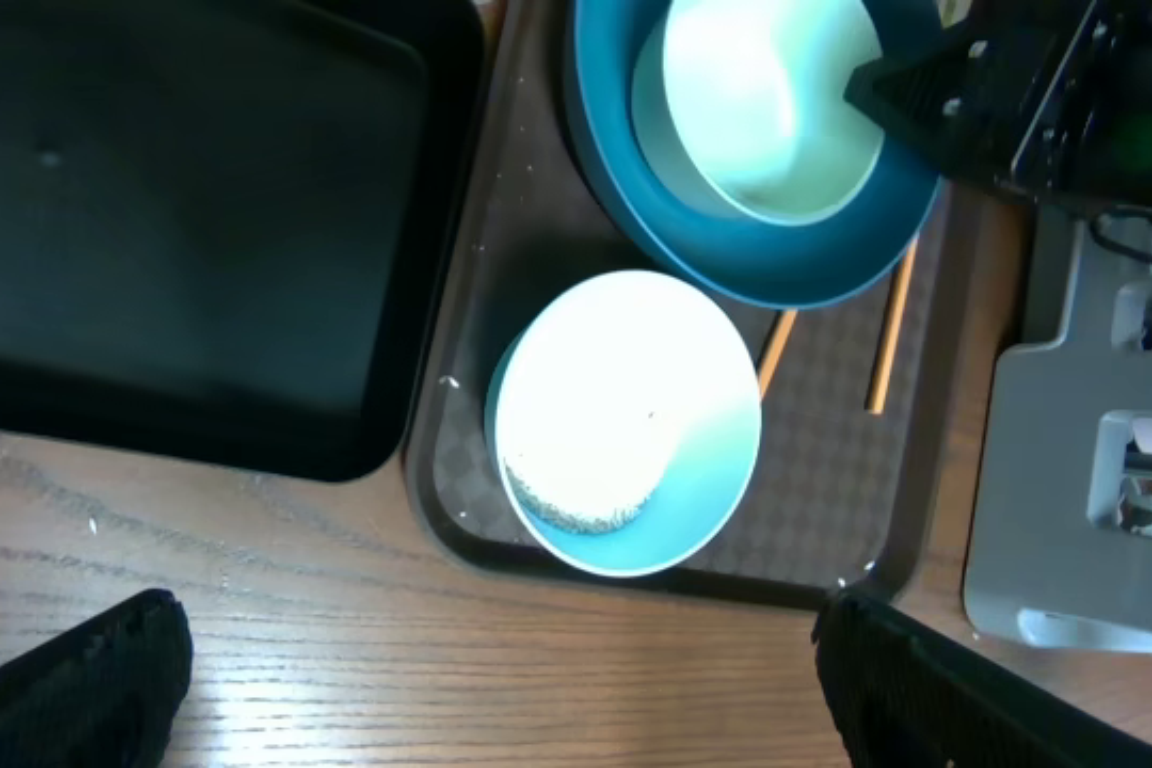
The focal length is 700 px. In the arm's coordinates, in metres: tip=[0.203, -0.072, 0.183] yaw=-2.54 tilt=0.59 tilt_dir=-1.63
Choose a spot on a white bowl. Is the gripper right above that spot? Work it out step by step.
White bowl: at (760, 148)
Going straight down, the gripper lands at: (314, 470)
Offset right in the image ≈ 0.204 m
Offset up in the image ≈ 0.149 m
Image right, in the arm's axes = (cos(yaw), sin(yaw)) = (cos(-2.54), sin(-2.54)) = (-0.824, -0.566)
Image up, in the arm's axes = (-sin(yaw), cos(yaw)) = (0.566, -0.824)
Move = offset right * image right + offset up * image up = 0.204 * (-0.824, -0.566) + 0.149 * (0.566, -0.824) = (-0.084, -0.238) m
New position = tip + move = (0.203, -0.072) + (-0.084, -0.238) = (0.119, -0.310) m
Length of the move = sqrt((-0.084)^2 + (-0.238)^2) = 0.252 m
Lined up (within 0.02 m)? 0.252 >= 0.02, so no
